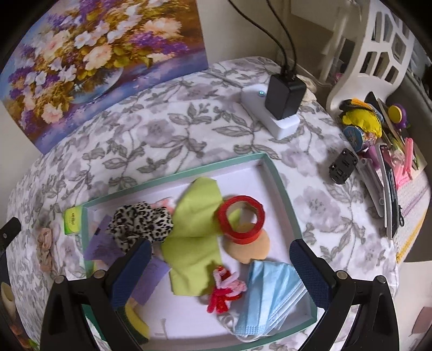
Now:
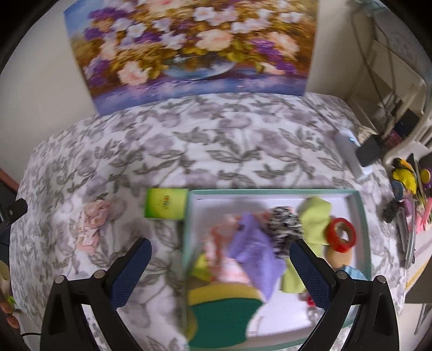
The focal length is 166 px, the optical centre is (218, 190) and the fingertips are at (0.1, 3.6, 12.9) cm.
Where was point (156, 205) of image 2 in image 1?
[68, 223]
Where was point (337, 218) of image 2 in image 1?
[234, 198]
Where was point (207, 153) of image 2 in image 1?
[103, 165]
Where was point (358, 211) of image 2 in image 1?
[274, 180]
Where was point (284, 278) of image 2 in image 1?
[172, 279]
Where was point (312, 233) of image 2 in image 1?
[193, 224]
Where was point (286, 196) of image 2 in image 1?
[164, 187]
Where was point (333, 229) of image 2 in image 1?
[225, 213]
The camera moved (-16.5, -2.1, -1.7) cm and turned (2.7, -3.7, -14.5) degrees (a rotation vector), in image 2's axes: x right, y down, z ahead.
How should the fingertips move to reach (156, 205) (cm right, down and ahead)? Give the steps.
In image 1: (68, 223)
Lens distortion: too large to triangulate
Estimated depth ≈ 22.6 cm
Right of the camera ≈ -9.0 cm
Down from the camera ≈ 2.2 cm
Offset = (right, down, depth) − fingertips = (-9.0, 2.2, 22.6) − (0.1, 3.6, 12.9) = (-9.1, -1.4, 9.7) cm
Between the fingers? no
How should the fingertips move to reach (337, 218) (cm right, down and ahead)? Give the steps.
In image 1: (234, 198)
Lens distortion: too large to triangulate
Estimated depth ≈ 21.4 cm
Right of the camera ≈ 19.0 cm
Down from the camera ≈ 4.6 cm
Offset = (right, down, depth) − fingertips = (19.0, 4.6, 21.4) − (0.1, 3.6, 12.9) = (18.9, 1.0, 8.5) cm
Between the fingers? no
